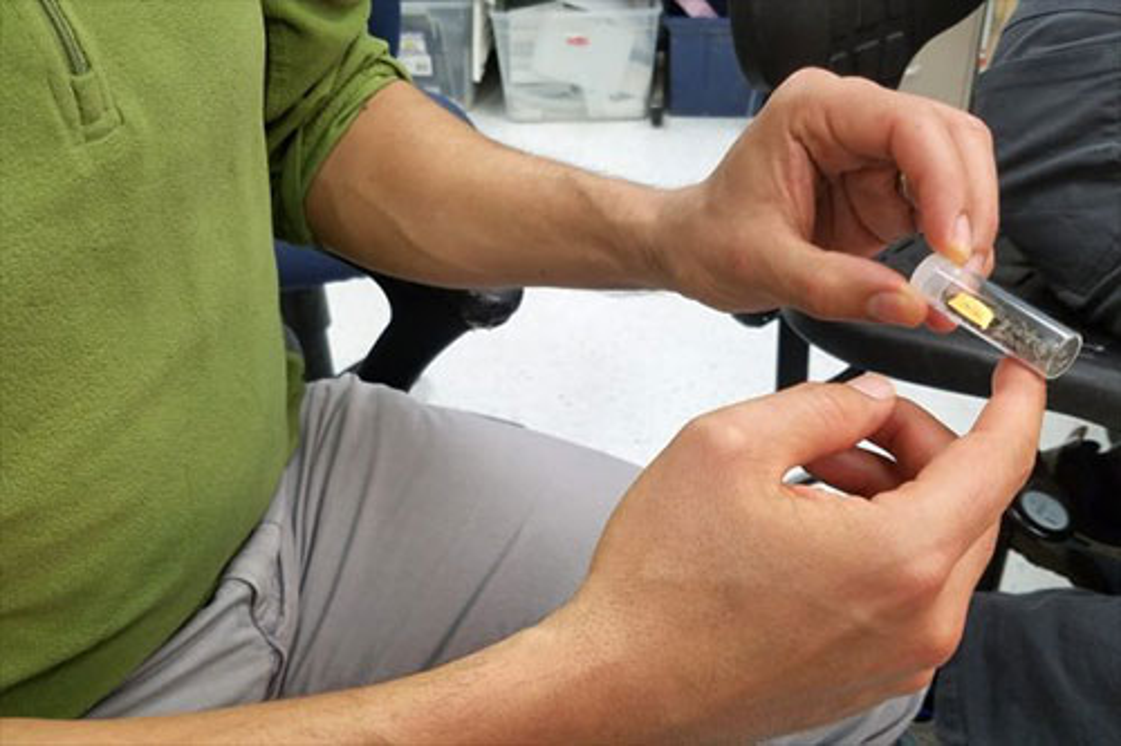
how far is it the point at (877, 460) to the clear plastic tube at (998, 316)
Options: 11.2 cm | 2.6 cm | 23.2 cm | 5.4 cm
Answer:
5.4 cm
Along the viewing direction, how far away is the clear plastic tube?
Options: 87.3 cm | 45.9 cm
Answer:
45.9 cm
What's the camera's distance to the point at (877, 460)?
Options: 46.1 cm | 70.4 cm
Answer:
46.1 cm
From the camera, how far is the point at (927, 14)?
Options: 65.1 cm | 113.7 cm | 198.8 cm | 37.2 cm
Answer:
65.1 cm
How far away from the viewer does the point at (1021, 415) sit?
Options: 77.4 cm | 43.2 cm
Answer:
43.2 cm
